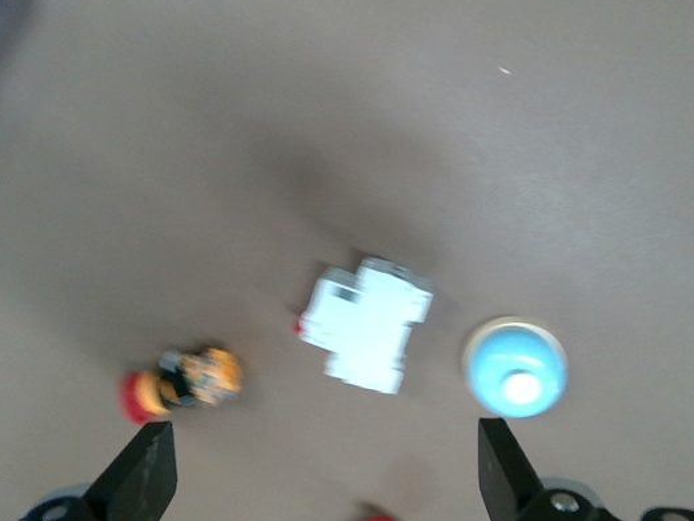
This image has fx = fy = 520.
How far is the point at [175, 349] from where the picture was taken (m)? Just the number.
0.390
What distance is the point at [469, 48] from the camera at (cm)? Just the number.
31.4
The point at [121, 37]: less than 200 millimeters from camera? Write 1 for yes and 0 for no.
0
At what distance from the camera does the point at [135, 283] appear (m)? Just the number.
0.384
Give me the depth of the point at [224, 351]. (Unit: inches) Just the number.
15.0
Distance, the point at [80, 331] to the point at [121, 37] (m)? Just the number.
0.218
